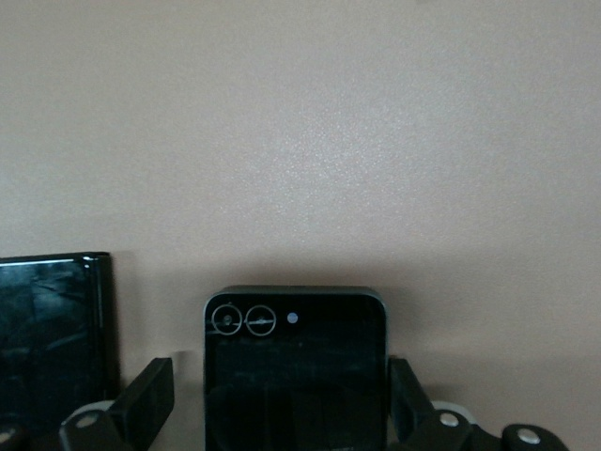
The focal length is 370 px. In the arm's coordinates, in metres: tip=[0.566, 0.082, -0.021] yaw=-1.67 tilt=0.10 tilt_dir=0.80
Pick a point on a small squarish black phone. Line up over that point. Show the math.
Small squarish black phone: pixel (296, 363)
Spot straight below the gripper: (280, 367)
Gap right in the picture ≈ 0.011 m
Gap up in the picture ≈ 0.015 m
Picture right, in the arm's axes = (cos(yaw), sin(yaw)) = (cos(-1.67), sin(-1.67)) = (-0.099, -0.995)
Picture up, in the arm's axes = (-sin(yaw), cos(yaw)) = (0.995, -0.099)
Move = gap right × picture right + gap up × picture up = 0.011 × (-0.099, -0.995) + 0.015 × (0.995, -0.099) = (0.014, -0.012) m
Target = tip + move = (0.566, 0.082) + (0.014, -0.012) = (0.580, 0.070) m
Distance to move = √(0.014² + (-0.012)²) = 0.018 m
Lined up before the move (within 0.02 m)? 0.018 < 0.02, so yes
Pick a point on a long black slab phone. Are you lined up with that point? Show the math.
Long black slab phone: pixel (52, 344)
Spot straight below the gripper: (280, 367)
Gap right in the picture ≈ -0.092 m
Gap up in the picture ≈ 0.017 m
Picture right, in the arm's axes = (cos(yaw), sin(yaw)) = (cos(-1.67), sin(-1.67)) = (-0.099, -0.995)
Picture up, in the arm's axes = (-sin(yaw), cos(yaw)) = (0.995, -0.099)
Move = gap right × picture right + gap up × picture up = -0.092 × (-0.099, -0.995) + 0.017 × (0.995, -0.099) = (0.026, 0.090) m
Target = tip + move = (0.566, 0.082) + (0.026, 0.090) = (0.592, 0.172) m
Distance to move = √(0.026² + 0.090²) = 0.094 m
Lined up (within 0.02 m)? 0.094 ≥ 0.02, so no
